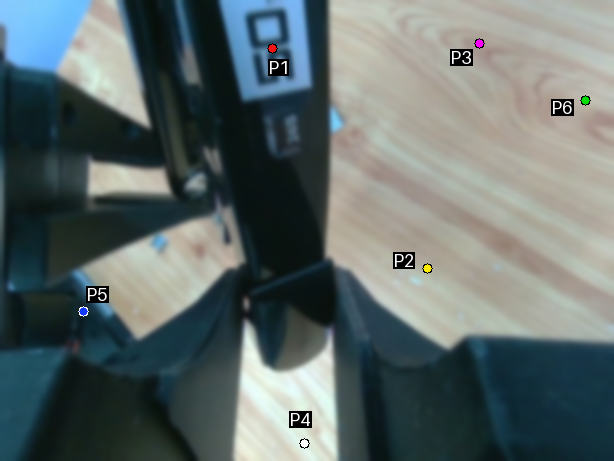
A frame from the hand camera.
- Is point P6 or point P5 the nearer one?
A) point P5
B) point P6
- B) point P6
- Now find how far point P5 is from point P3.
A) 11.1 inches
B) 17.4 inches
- B) 17.4 inches
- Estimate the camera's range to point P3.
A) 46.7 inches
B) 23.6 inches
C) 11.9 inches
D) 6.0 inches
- C) 11.9 inches
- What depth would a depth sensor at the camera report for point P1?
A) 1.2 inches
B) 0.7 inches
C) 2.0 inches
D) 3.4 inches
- D) 3.4 inches
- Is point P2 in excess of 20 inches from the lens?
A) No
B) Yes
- A) No
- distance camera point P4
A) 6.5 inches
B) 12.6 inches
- B) 12.6 inches
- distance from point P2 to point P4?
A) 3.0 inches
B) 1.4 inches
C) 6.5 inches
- C) 6.5 inches
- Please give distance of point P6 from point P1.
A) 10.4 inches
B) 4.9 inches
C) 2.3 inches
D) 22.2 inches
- A) 10.4 inches
